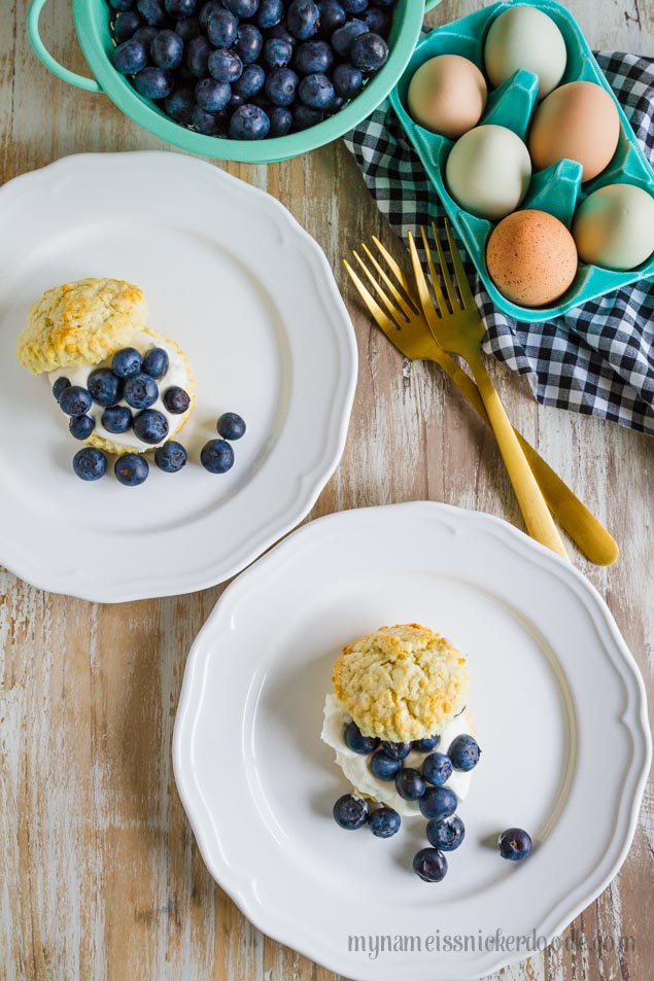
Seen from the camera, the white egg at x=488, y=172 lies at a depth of 50 centimetres.
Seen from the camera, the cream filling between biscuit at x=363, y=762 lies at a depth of 49 centimetres.
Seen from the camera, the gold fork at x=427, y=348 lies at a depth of 54 centimetres.
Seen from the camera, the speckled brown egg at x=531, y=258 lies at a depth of 49 centimetres.
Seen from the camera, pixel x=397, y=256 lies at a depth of 55 centimetres.
